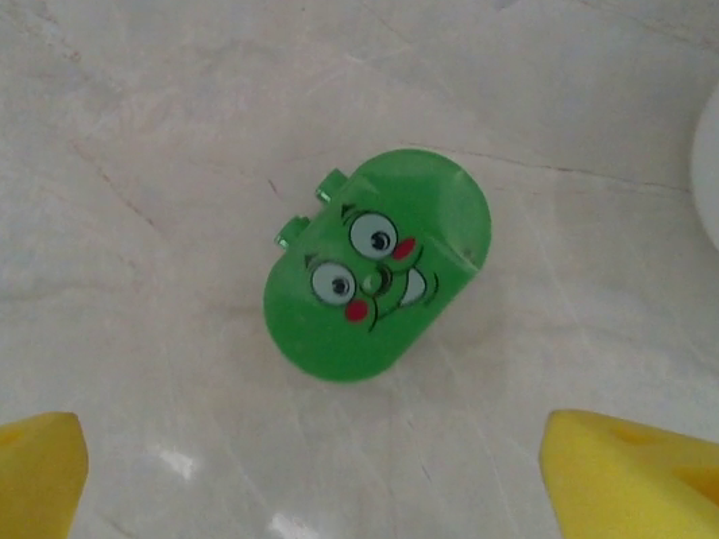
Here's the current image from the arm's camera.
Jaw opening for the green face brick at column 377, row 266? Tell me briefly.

Approximately 3.8 cm.

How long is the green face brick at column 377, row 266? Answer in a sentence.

My estimate is 6.3 cm.

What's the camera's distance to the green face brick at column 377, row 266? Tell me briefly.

Estimated at 12.7 cm.

